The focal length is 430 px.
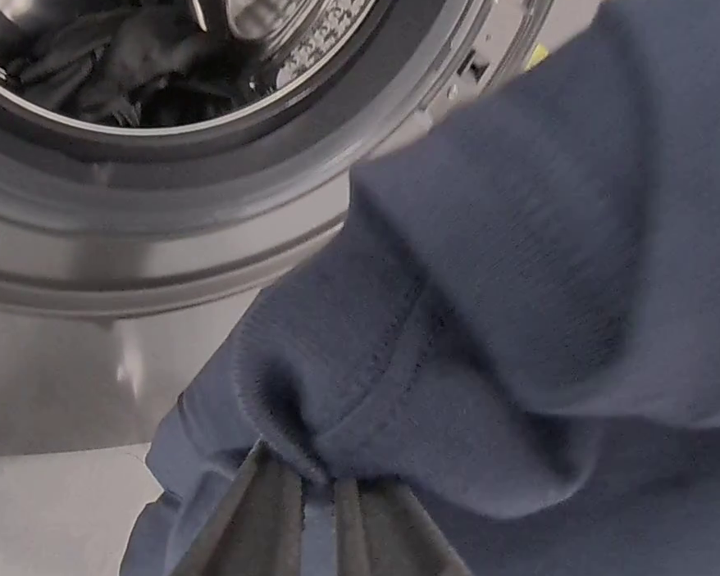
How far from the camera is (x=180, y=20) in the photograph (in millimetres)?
287

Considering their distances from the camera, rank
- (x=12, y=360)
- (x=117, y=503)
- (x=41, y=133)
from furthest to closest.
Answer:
1. (x=117, y=503)
2. (x=12, y=360)
3. (x=41, y=133)

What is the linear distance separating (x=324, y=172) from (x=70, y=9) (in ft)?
1.04

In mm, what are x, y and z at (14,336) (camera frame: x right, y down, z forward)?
(-207, 39, 212)

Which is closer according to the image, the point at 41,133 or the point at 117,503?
the point at 41,133

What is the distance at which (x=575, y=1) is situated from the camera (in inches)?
9.74

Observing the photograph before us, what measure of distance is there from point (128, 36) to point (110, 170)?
13.2cm

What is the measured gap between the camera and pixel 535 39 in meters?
0.26

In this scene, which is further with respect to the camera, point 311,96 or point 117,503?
point 117,503

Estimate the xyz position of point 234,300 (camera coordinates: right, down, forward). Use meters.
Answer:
(-0.089, 0.010, 0.297)

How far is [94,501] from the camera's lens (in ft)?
1.14

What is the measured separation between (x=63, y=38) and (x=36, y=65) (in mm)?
33

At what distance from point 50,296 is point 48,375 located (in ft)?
0.28

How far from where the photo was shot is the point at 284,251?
0.29 meters

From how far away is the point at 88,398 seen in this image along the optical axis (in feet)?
0.98

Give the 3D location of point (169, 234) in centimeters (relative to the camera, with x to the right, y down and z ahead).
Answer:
(-10.8, -2.8, 22.5)

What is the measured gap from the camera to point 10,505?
0.29 meters

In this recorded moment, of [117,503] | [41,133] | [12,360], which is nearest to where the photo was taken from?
[41,133]

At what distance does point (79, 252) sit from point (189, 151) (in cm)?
9.1

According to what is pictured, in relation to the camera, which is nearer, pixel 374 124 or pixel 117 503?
pixel 374 124

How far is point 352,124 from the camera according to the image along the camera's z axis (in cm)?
23.9

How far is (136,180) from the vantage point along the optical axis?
8.08 inches

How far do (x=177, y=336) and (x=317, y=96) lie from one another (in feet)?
0.65
